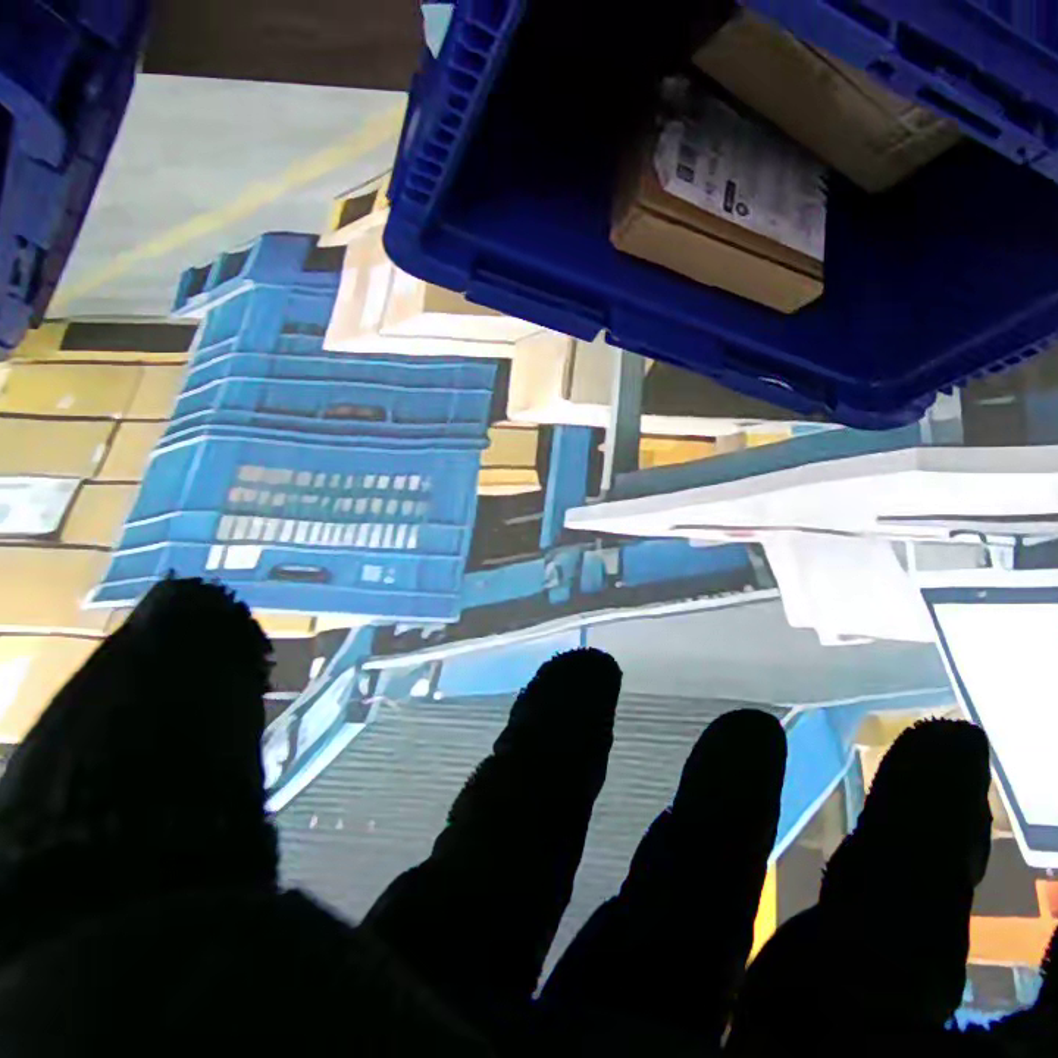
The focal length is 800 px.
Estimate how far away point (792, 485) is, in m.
0.417
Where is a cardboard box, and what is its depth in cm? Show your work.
Location: (717, 210)
Opposite edges: (626, 159), (823, 236)
Apparent span = √((823 − 626)² + (236 − 159)²) = 212 px
True span ≈ 10.0 cm
Distance = focal length × true span ÷ apparent span = 800 × 10.0 ÷ 212 = 37.7 cm
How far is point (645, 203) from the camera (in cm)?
35.1
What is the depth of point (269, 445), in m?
0.433
